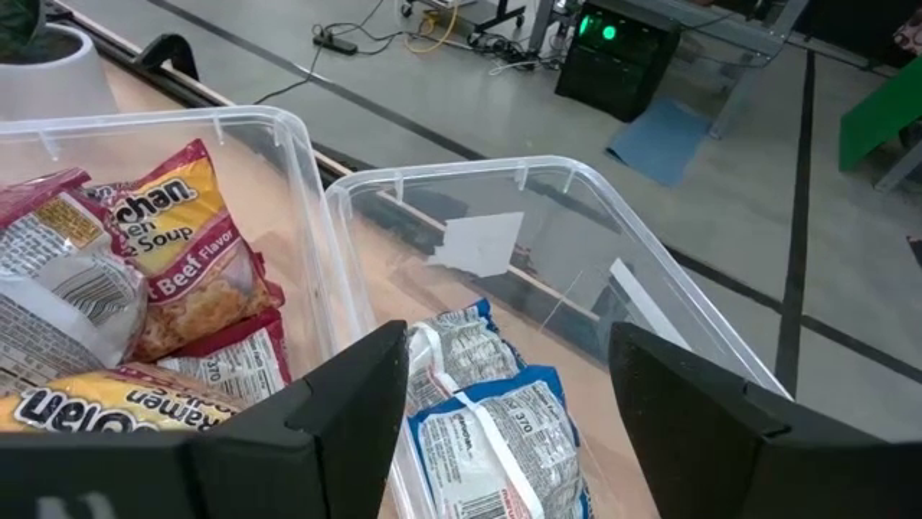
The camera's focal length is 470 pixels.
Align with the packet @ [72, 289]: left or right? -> left
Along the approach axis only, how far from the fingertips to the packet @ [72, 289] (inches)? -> 3.4 in
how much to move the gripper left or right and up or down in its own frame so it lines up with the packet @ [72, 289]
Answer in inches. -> left by 7.2 in, then down by 1.0 in
